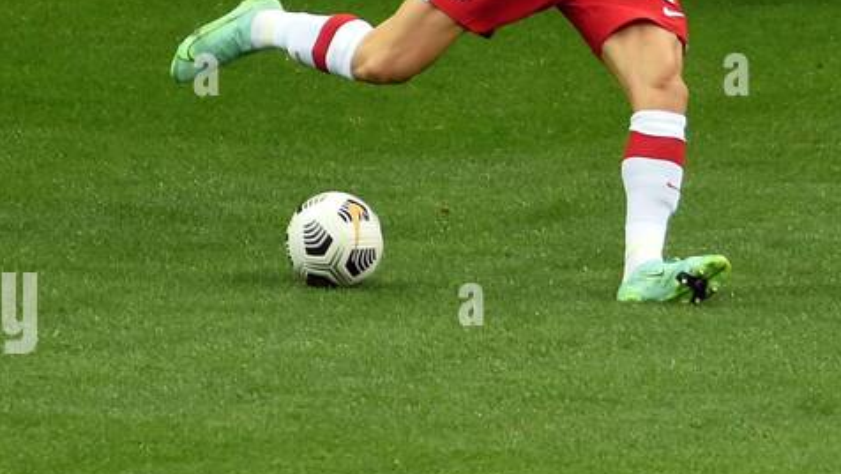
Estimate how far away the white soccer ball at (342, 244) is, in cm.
1171.1
